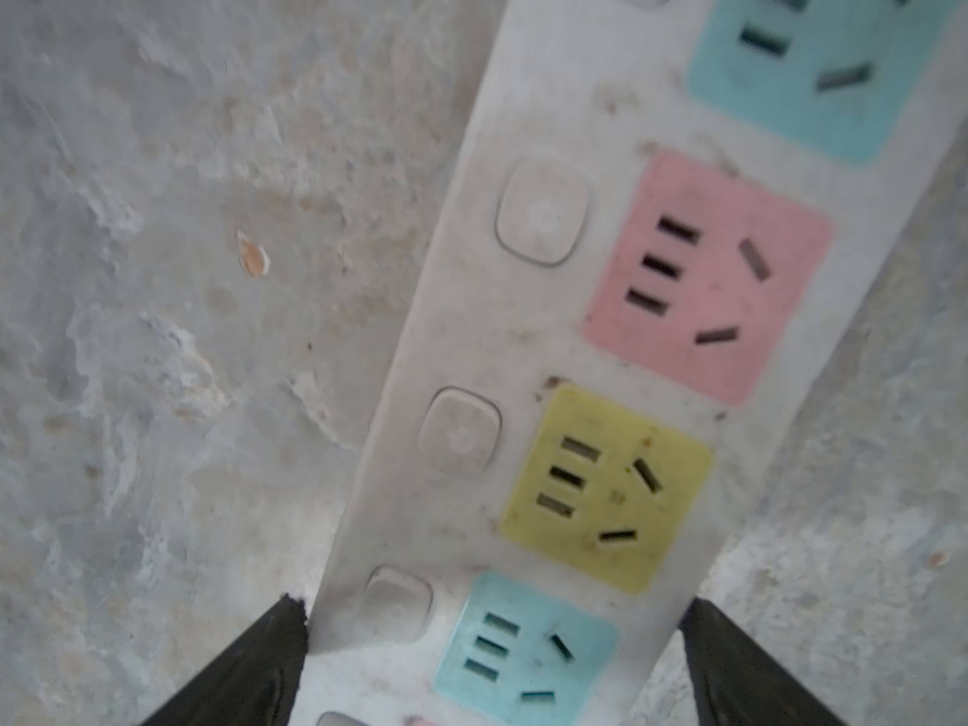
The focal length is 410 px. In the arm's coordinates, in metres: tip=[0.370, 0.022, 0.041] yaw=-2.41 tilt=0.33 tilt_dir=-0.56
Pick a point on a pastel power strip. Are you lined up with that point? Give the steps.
Pastel power strip: pixel (665, 235)
Where the gripper would land: (495, 618)
Error right in the image ≈ 0.031 m
Error up in the image ≈ 0.077 m
Image right, in the arm's axes = (cos(yaw), sin(yaw)) = (cos(-2.41), sin(-2.41)) = (-0.744, -0.668)
Image up, in the arm's axes = (-sin(yaw), cos(yaw)) = (0.668, -0.744)
Move = error right × image right + error up × image up = 0.031 × (-0.744, -0.668) + 0.077 × (0.668, -0.744) = (0.028, -0.078) m
Target = tip + move = (0.370, 0.022) + (0.028, -0.078) = (0.398, -0.056) m
Distance to move = √(0.028² + (-0.078)²) = 0.083 m
Lined up (within 0.02 m)? 0.083 ≥ 0.02, so no
